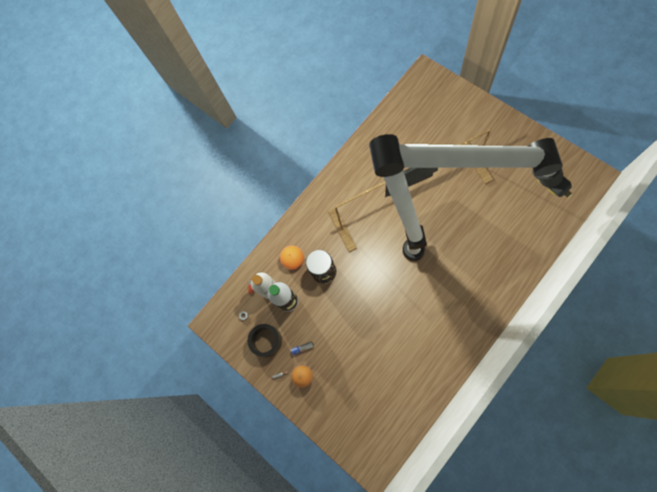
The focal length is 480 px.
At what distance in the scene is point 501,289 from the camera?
1.501 metres

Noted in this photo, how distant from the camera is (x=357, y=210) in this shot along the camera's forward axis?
1.627m

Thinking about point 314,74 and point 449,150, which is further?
point 314,74

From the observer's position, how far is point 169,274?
2356mm

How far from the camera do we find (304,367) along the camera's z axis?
146.1 cm

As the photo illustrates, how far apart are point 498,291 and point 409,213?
0.538 metres

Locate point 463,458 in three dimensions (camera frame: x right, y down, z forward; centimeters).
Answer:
(55.7, 87.8, 198.3)

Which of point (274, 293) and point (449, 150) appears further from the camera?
point (274, 293)

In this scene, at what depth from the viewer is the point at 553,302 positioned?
1099mm

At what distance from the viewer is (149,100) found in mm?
2647

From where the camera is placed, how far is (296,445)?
2.073 meters

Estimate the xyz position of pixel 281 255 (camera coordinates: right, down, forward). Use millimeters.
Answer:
(-153, 31, 1556)

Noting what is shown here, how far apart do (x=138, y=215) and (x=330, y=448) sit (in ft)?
5.292

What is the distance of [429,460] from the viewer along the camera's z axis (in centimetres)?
109.9

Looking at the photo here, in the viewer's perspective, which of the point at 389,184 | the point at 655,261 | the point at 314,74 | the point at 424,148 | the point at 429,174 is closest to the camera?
the point at 424,148

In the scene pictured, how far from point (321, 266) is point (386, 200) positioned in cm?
35.1

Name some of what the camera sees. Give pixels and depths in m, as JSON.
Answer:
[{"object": "jar", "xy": [321, 266], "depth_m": 1.449}, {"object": "bottle", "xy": [262, 284], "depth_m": 1.445}]

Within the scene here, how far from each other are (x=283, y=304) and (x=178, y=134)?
4.983ft
